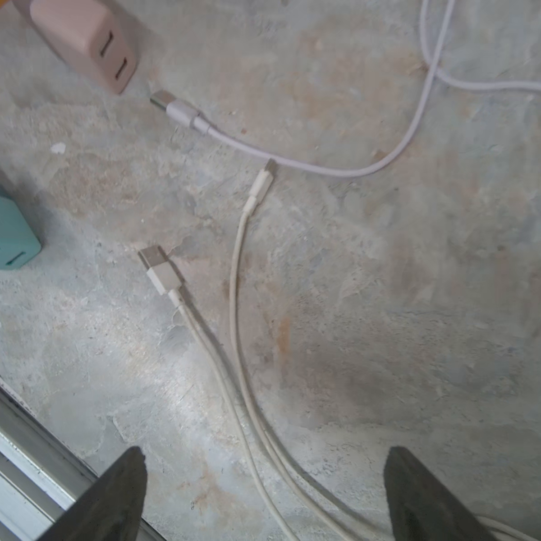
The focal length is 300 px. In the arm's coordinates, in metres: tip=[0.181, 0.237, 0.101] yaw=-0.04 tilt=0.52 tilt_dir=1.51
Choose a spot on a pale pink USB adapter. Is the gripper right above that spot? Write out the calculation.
Pale pink USB adapter: at (81, 29)
Going straight down, the gripper lands at: (265, 382)
Offset right in the image ≈ -0.096 m
Offset up in the image ≈ 0.178 m
Image right, in the arm's axes = (cos(yaw), sin(yaw)) = (cos(-0.04), sin(-0.04)) = (0.999, -0.040)
Image up, in the arm's axes = (-sin(yaw), cos(yaw)) = (0.040, 0.999)
Move = offset right · image right + offset up · image up = -0.096 · (0.999, -0.040) + 0.178 · (0.040, 0.999) = (-0.089, 0.182) m
Target = tip + move = (0.181, 0.237) + (-0.089, 0.182) = (0.092, 0.419) m
Distance to move = √((-0.089)² + 0.182²) = 0.203 m
Lined up (within 0.02 m)? 0.203 ≥ 0.02, so no
